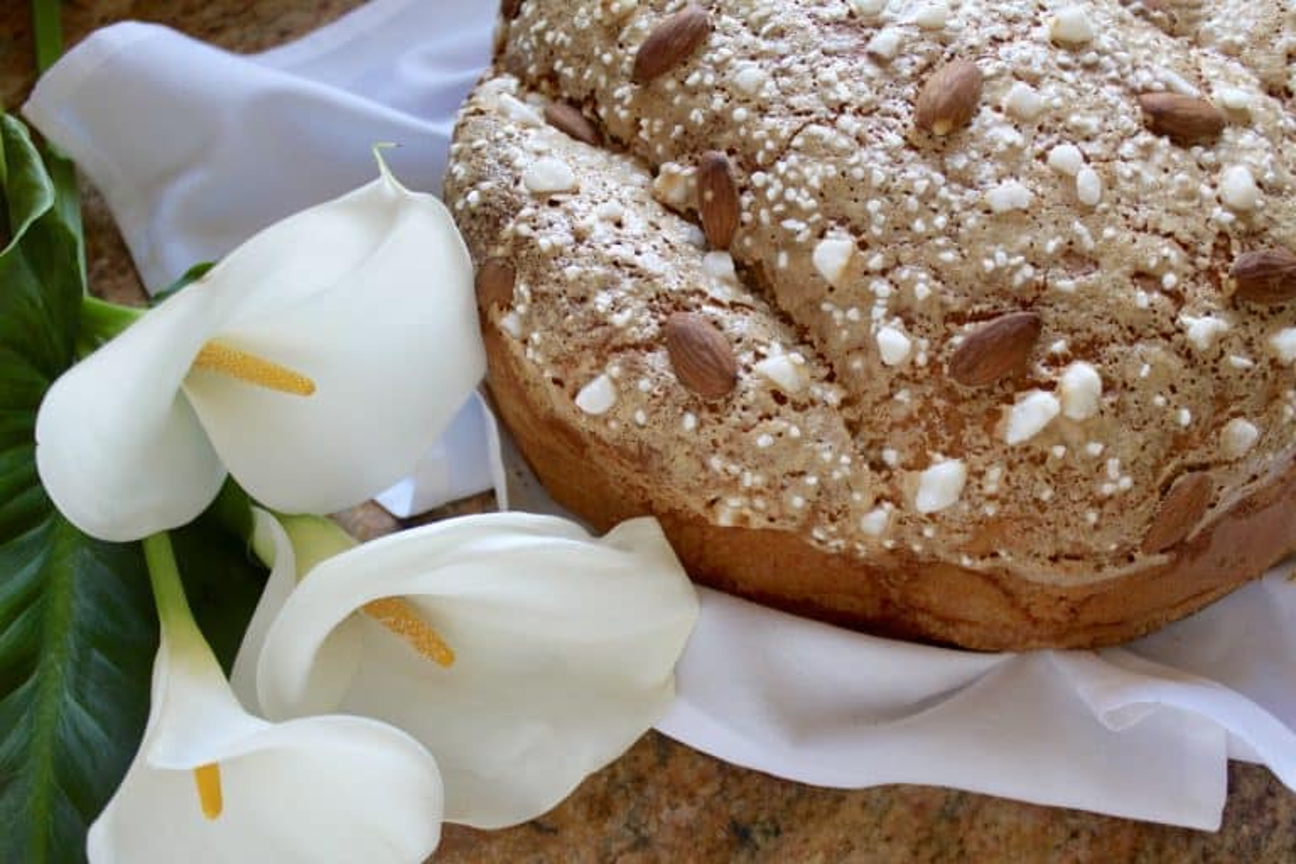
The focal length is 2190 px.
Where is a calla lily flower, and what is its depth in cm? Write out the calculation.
Position in the image: (485, 648)
Edge pixels: (242, 648), (680, 652)
Size in pixels = √((680 − 242)² + (652 − 648)²) = 438 px
Actual size ≈ 9.9 cm
Distance = focal length × actual size / size in pixels = 2190 × 9.9 / 438 = 49.5 cm
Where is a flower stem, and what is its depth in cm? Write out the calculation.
Position in the image: (169, 589)
Edge pixels: (152, 535), (183, 638)
Size in pixels = √((183 − 152)² + (638 − 535)²) = 108 px
Actual size ≈ 2.4 cm
Distance = focal length × actual size / size in pixels = 2190 × 2.4 / 108 = 48.7 cm
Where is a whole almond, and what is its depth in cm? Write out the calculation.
Position in the image: (716, 199)
Edge pixels: (712, 151), (721, 248)
Size in pixels = √((721 − 712)² + (248 − 151)²) = 97 px
Actual size ≈ 2.2 cm
Distance = focal length × actual size / size in pixels = 2190 × 2.2 / 97 = 49.7 cm
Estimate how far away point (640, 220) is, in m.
0.493
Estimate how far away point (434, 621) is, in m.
0.495
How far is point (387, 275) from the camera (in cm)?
47.9
